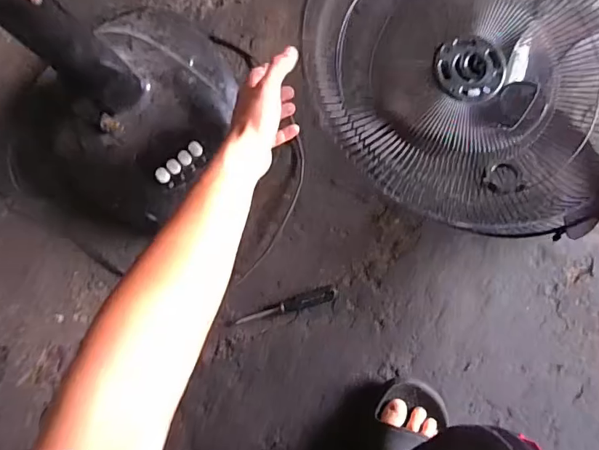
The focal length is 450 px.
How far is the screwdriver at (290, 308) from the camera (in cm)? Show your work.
Edges: (228, 324), (338, 291)
Actual span parallel to the image plane: about 16.1 cm
Span in the image = sqrt((338 - 228)^2 + (324 - 291)^2) = 115 px
Depth = focal length * actual span / span in the image = 450 * 16.1 / 115 = 63.0 cm
